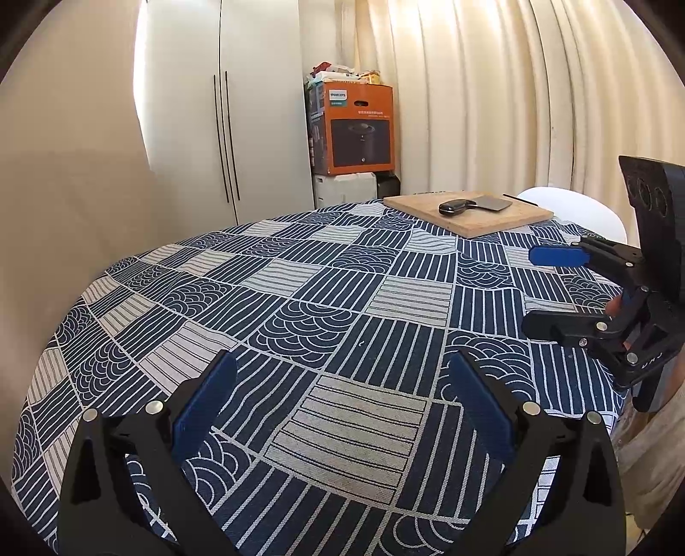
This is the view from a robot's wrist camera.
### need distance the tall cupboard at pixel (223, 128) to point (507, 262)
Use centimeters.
About 149 cm.

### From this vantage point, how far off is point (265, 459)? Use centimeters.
About 11 cm.

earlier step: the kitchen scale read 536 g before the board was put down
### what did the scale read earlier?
536 g

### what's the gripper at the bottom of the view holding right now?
nothing, it's open and empty

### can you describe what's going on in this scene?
a big surface covered with a navy and white patterned cloth fills most of the view, with a wooden board and a cleaver-like knife near the far side. behind it there are white cupboard doors, a stacked orange box and cream curtains. a second black gripper with blue pads is on the right, near a person's hand.

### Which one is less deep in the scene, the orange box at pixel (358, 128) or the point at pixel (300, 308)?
The point at pixel (300, 308).

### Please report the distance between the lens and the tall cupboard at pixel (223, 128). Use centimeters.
About 119 cm.

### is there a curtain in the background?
yes, there's a cream curtain hanging at the back.

